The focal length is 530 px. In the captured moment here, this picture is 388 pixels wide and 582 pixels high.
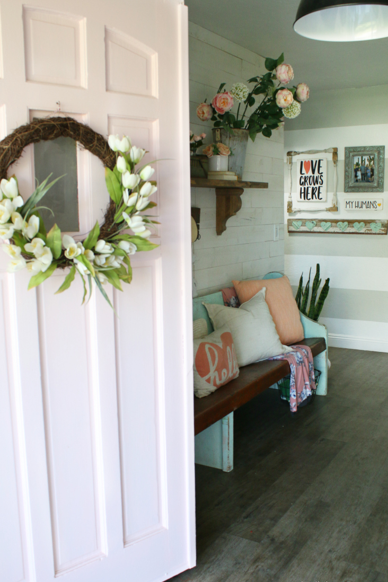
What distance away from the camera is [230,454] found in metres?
3.00

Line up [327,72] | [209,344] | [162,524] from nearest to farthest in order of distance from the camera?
[162,524]
[209,344]
[327,72]

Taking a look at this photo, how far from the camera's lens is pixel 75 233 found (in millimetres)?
1729

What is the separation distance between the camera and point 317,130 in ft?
18.2

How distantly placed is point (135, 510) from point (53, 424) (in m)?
0.50

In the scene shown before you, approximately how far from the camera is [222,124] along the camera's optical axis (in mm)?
3414

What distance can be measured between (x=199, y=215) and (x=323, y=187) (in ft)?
7.99

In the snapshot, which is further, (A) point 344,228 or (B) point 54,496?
(A) point 344,228

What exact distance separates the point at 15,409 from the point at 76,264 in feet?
1.64

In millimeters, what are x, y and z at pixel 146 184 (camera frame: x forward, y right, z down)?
(1656, -146, -327)

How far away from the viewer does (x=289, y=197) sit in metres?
5.77

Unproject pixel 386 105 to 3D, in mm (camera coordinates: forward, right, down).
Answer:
(5169, 1851, -1789)

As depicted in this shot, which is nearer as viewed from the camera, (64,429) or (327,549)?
(64,429)

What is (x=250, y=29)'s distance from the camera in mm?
3583

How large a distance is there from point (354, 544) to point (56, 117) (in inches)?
83.4

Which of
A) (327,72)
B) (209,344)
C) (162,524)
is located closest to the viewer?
(162,524)

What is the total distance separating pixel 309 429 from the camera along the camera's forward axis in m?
3.62

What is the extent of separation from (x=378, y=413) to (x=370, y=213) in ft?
7.44

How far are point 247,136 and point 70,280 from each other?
2.41 metres

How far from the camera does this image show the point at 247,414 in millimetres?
3948

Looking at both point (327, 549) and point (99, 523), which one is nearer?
point (99, 523)

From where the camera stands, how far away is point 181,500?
6.91ft

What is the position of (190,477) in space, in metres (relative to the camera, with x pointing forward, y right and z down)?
(2.12, -0.02, 0.75)
